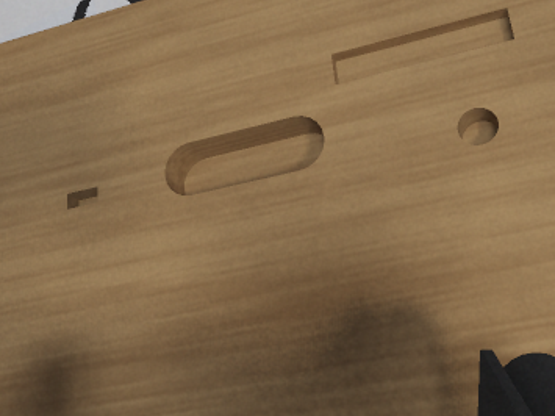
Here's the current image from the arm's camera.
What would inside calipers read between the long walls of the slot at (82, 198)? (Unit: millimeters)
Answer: About 4 mm
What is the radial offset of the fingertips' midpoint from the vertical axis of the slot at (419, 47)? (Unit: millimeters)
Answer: About 90 mm
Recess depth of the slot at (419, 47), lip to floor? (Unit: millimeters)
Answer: About 4 mm
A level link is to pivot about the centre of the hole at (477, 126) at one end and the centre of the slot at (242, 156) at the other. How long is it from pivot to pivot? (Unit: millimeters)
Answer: About 55 mm
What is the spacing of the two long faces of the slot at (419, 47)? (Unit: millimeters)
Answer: About 8 mm
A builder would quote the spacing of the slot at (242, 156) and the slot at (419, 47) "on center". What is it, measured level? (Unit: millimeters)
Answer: About 48 mm
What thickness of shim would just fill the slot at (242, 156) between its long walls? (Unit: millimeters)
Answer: About 14 mm
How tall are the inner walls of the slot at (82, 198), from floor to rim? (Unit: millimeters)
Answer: About 6 mm
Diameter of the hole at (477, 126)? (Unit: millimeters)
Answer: About 9 mm
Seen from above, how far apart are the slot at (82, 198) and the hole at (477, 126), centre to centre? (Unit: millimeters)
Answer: About 98 mm
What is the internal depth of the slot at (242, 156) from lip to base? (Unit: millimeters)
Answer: About 11 mm
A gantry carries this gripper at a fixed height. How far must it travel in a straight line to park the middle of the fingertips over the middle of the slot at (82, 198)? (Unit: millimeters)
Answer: About 85 mm
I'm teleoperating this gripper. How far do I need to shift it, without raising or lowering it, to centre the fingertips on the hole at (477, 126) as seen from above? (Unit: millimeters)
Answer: About 74 mm
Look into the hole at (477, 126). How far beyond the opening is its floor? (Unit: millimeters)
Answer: About 8 mm
